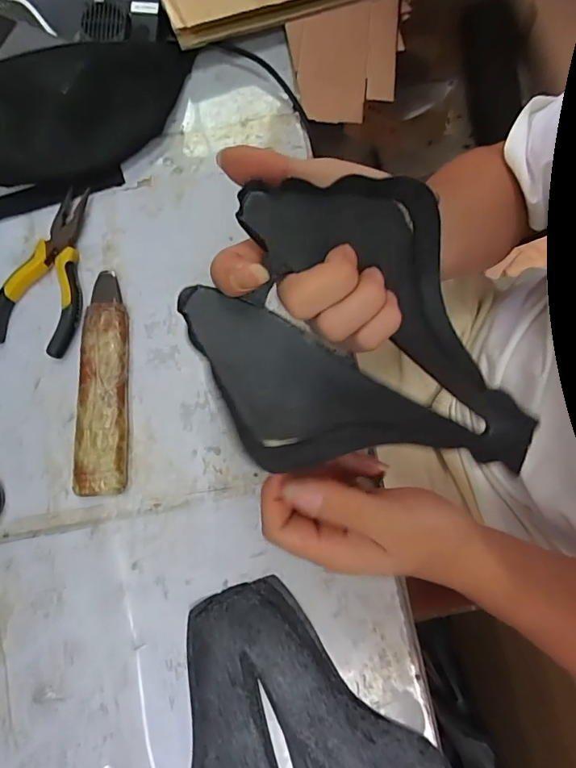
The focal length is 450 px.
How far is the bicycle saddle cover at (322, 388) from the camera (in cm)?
27.1
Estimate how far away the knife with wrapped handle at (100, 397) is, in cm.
37.8
